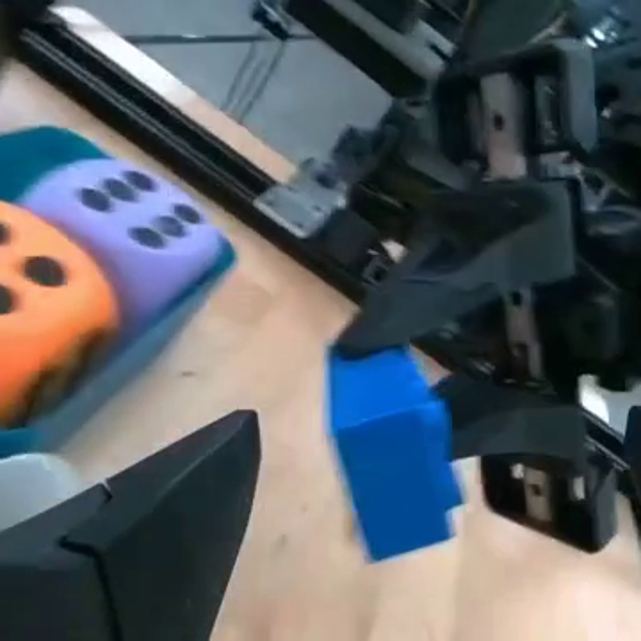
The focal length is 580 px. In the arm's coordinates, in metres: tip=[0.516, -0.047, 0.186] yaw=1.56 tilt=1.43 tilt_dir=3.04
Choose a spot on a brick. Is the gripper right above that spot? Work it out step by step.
Brick: at (390, 444)
Spot straight below the gripper: below the image
Error right in the image ~ -0.001 m
Error up in the image ~ 0.008 m
Image right, in the arm's axes = (cos(yaw), sin(yaw)) = (cos(1.56), sin(1.56)) = (0.011, 1.000)
Image up, in the arm's axes = (-sin(yaw), cos(yaw)) = (-1.000, 0.011)
Move = error right * image right + error up * image up = -0.001 * (0.011, 1.000) + 0.008 * (-1.000, 0.011) = (-0.008, -0.001) m
Goal = tip + move = (0.516, -0.047) + (-0.008, -0.001) = (0.508, -0.048) m
Distance to move = sqrt((-0.008)**2 + (-0.001)**2) = 0.008 m
Lined up (within 0.02 m)? 0.008 < 0.02, so yes
